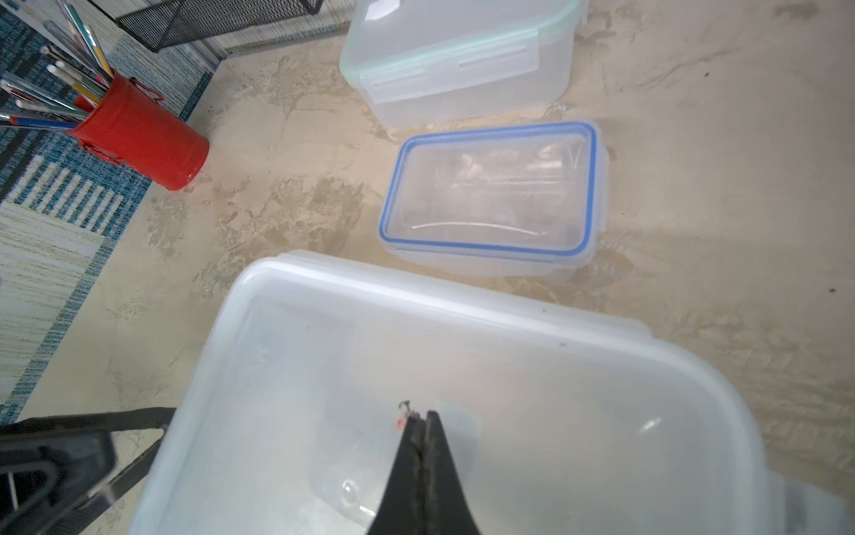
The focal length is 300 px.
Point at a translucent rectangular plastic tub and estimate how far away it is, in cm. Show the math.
Pixel: (446, 60)
Endpoints: (339, 63), (570, 63)
Size in pixels = 570 - 339 = 231 px
Physical size ~ 19.0 cm
Depth = focal length * physical size / size in pixels = 300 * 19.0 / 231 = 24.7 cm
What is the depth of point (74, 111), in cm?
35.8
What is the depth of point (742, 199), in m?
0.19
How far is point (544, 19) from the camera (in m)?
0.20
